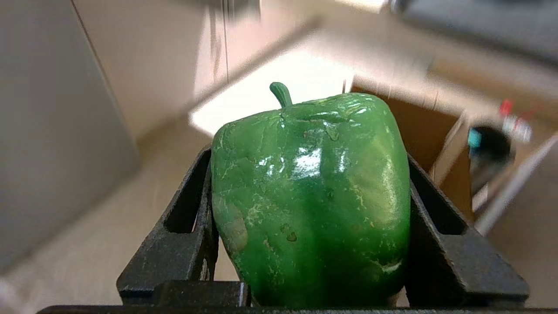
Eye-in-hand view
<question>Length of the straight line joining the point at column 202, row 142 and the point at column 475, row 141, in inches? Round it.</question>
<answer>43 in</answer>
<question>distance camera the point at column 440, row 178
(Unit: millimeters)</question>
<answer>937 mm</answer>
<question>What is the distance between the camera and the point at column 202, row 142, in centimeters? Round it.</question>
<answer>132 cm</answer>
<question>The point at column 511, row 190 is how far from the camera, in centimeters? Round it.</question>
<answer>96 cm</answer>
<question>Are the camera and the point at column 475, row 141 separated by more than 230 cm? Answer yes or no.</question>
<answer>no</answer>
